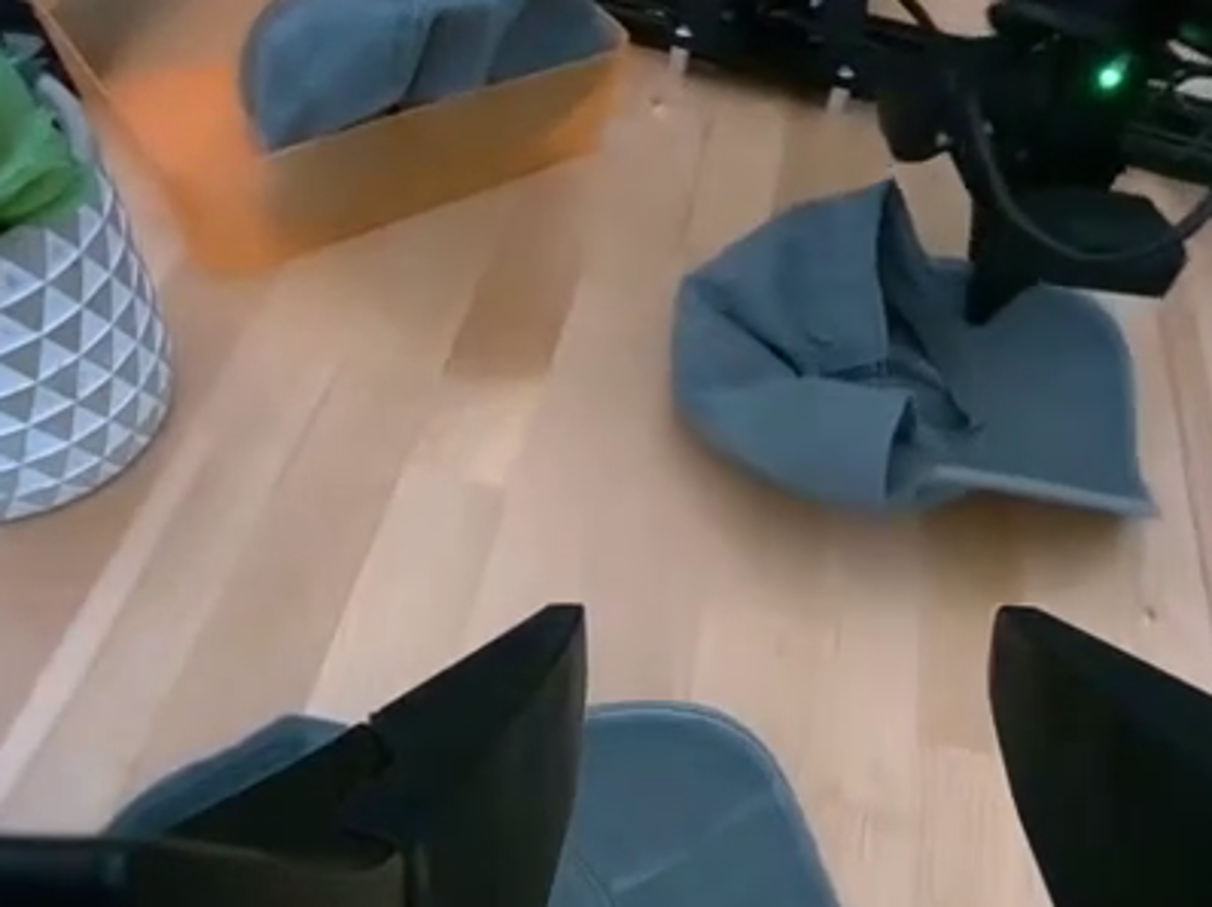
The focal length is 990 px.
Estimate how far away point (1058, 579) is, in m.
0.46
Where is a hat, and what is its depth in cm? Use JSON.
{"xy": [887, 406], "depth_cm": 40.9}
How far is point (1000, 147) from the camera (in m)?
0.42
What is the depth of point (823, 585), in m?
0.44
